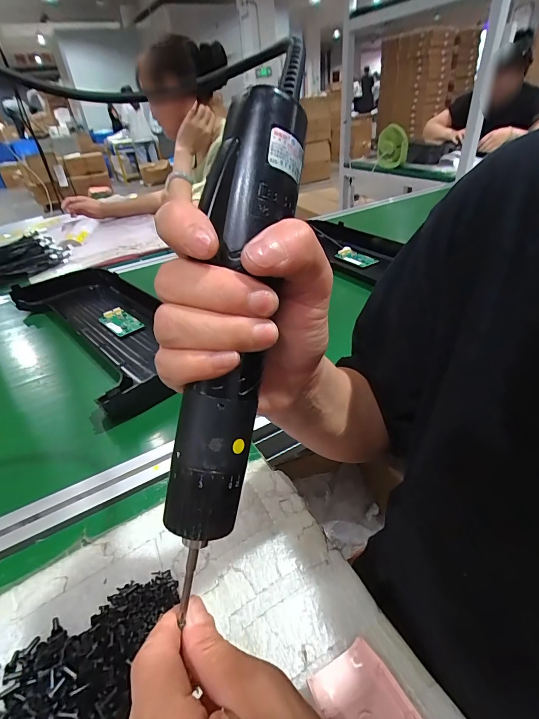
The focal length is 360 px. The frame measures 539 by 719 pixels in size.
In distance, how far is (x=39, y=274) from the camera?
0.892 metres

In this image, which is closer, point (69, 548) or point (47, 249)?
point (69, 548)

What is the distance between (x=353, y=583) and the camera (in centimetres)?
28.0

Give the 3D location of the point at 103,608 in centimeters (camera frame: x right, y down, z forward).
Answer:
(-12.7, 19.0, 27.3)

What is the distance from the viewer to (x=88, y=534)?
33.5cm

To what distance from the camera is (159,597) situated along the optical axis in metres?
0.272

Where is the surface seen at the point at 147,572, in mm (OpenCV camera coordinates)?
(-101, 176, 296)

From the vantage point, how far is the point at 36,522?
351mm

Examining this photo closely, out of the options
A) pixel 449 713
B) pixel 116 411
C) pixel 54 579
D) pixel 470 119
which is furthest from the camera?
pixel 470 119

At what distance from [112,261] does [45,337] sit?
0.349 meters

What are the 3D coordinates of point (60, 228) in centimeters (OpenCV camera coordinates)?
(-66.7, -41.8, 114.2)

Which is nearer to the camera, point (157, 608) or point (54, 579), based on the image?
point (157, 608)

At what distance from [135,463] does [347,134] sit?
88.04 inches

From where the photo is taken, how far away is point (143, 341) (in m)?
0.603

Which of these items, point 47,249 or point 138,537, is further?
point 47,249

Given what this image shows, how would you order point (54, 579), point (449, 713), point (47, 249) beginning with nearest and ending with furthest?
1. point (449, 713)
2. point (54, 579)
3. point (47, 249)

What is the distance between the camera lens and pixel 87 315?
0.686 metres

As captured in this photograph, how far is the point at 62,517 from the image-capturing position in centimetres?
35.3

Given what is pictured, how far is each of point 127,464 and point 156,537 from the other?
106mm

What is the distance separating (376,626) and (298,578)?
6.3 centimetres

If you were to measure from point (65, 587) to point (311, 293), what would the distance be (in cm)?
31.1

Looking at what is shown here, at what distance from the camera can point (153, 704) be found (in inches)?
4.82

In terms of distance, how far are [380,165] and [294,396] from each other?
194.5cm
